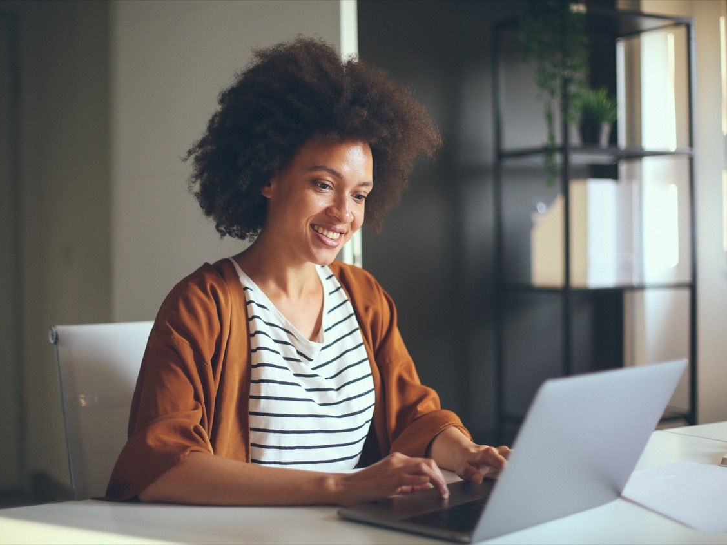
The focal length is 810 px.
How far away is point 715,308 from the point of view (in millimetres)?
3350

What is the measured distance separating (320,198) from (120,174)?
0.86 metres

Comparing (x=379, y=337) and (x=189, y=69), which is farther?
(x=189, y=69)

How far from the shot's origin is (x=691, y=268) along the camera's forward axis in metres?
3.16

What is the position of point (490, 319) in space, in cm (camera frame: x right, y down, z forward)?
(52, 20, 333)

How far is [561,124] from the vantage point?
11.0 feet

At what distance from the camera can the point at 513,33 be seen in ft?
11.0

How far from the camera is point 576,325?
3.58 metres

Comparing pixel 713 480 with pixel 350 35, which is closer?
pixel 713 480

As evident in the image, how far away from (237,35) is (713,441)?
1.60m

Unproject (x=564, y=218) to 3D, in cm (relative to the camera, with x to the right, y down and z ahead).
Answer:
(72, -19, 287)

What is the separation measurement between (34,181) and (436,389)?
1.71 meters

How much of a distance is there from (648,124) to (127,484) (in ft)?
9.97

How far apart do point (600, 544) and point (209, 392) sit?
66 centimetres

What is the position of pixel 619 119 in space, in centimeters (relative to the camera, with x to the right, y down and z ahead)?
(113, -68, 358)

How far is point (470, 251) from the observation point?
3.25 meters

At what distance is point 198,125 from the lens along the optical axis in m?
2.22

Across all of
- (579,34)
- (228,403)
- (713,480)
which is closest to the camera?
(713,480)

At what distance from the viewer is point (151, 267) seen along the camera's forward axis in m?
2.17

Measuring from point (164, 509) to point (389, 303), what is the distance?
2.46 feet

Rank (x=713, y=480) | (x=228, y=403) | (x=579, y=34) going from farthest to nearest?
(x=579, y=34)
(x=228, y=403)
(x=713, y=480)

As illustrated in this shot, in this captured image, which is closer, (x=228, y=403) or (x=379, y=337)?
(x=228, y=403)

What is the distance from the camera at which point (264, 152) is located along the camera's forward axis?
1525 mm
